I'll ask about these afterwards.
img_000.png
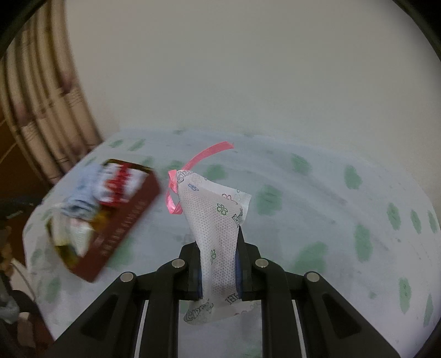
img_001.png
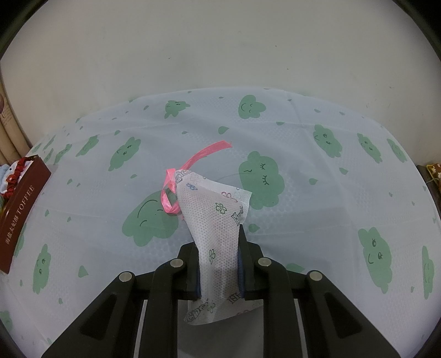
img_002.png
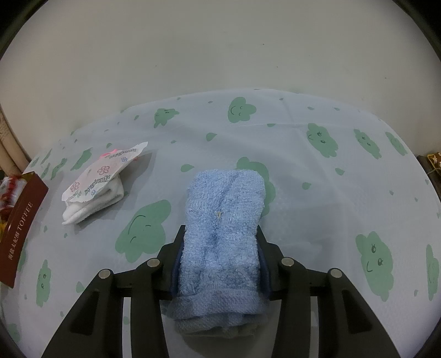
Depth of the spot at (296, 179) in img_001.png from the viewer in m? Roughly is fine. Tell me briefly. Roughly 0.15 m from the viewpoint.
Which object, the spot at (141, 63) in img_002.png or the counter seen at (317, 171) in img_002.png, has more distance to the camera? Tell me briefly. The spot at (141, 63) in img_002.png.
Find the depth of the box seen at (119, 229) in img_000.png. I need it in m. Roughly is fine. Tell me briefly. About 0.24 m.
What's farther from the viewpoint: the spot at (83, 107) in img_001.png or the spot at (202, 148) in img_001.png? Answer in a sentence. The spot at (83, 107) in img_001.png sits farther back.
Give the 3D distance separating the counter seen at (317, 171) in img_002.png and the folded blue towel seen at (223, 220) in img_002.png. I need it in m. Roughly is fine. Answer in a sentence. I get 0.11 m.
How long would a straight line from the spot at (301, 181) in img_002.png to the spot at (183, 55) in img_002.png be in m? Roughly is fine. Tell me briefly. Roughly 0.28 m in a straight line.
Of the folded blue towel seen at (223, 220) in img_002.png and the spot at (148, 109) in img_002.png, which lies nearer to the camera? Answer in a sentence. The folded blue towel seen at (223, 220) in img_002.png is in front.
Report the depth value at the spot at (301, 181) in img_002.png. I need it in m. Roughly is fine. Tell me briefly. Around 0.14 m.
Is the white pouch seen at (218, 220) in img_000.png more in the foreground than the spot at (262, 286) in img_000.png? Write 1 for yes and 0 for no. 0
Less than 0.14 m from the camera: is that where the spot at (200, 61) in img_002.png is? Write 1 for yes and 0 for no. 0
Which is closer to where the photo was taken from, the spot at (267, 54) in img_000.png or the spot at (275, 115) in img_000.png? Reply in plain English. The spot at (267, 54) in img_000.png, by the look of it.
